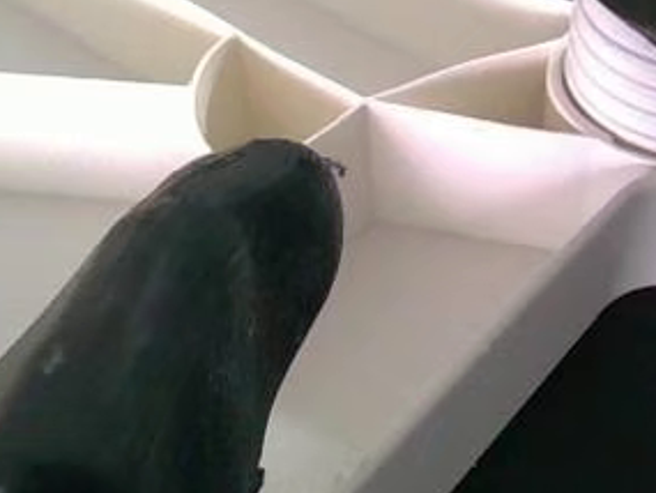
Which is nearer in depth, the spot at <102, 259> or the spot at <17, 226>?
the spot at <102, 259>

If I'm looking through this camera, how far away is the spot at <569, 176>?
170 millimetres

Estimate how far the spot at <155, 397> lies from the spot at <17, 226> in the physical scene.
149 millimetres

